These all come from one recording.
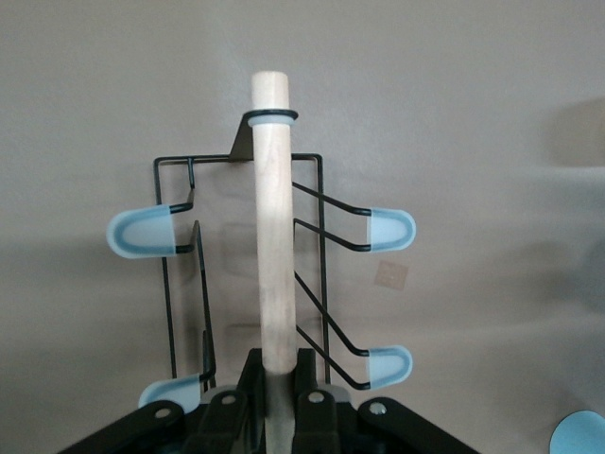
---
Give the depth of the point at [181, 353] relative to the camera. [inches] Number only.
12.4
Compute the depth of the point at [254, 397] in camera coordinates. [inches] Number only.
5.0
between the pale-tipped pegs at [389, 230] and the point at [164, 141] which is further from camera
point at [164, 141]
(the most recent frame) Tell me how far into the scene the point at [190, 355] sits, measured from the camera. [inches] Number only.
12.5
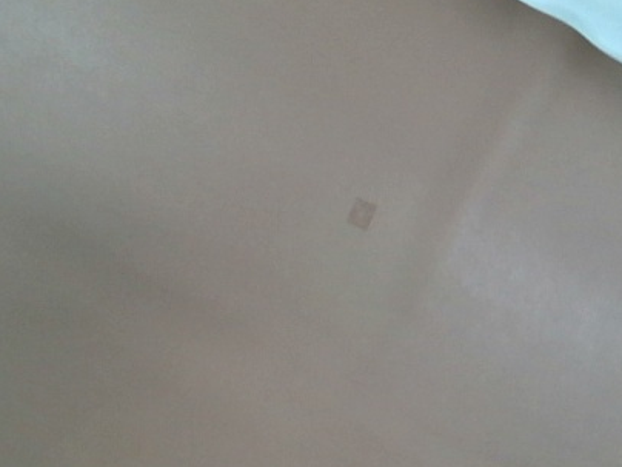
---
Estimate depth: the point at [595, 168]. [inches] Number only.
24.8
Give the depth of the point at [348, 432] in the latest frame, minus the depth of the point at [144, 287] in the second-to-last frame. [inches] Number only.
12.9
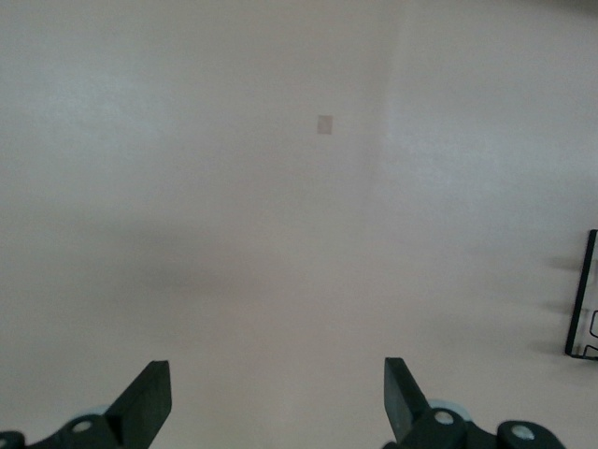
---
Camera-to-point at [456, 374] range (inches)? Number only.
25.1
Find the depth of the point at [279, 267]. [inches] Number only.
24.2
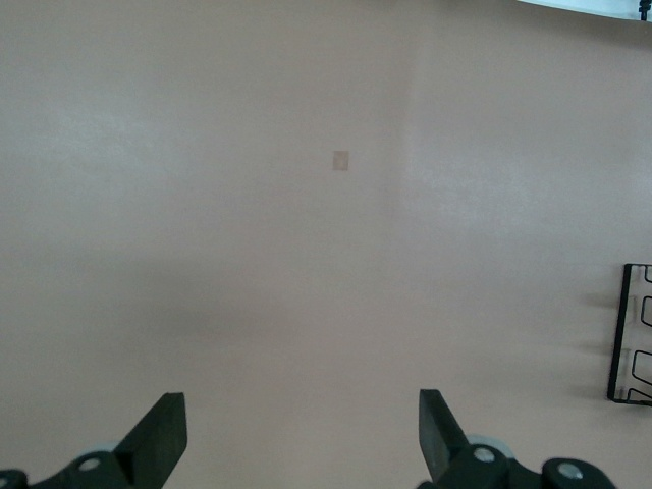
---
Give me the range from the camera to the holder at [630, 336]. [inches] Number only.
24.8
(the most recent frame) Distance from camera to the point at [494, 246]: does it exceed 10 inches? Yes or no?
yes
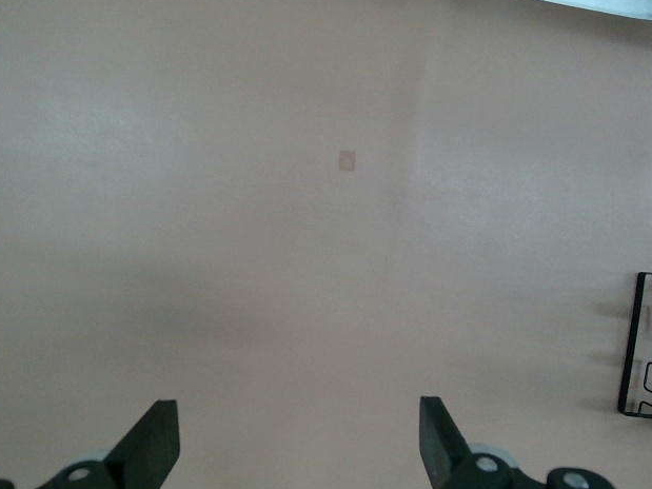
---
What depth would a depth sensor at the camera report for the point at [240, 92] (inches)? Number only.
23.8
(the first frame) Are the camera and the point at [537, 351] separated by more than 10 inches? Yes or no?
yes
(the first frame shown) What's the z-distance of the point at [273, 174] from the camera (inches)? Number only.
5.2
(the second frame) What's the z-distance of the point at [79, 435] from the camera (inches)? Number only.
25.1
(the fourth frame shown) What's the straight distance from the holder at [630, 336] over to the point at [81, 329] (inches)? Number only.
34.8
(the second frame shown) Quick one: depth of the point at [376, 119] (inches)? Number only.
25.0
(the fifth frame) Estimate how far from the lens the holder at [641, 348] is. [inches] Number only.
24.7
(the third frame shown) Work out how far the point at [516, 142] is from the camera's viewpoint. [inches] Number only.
23.3
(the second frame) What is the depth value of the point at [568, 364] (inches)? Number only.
24.8
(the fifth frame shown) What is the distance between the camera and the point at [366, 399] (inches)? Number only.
24.9
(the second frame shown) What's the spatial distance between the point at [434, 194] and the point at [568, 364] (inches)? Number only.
9.3
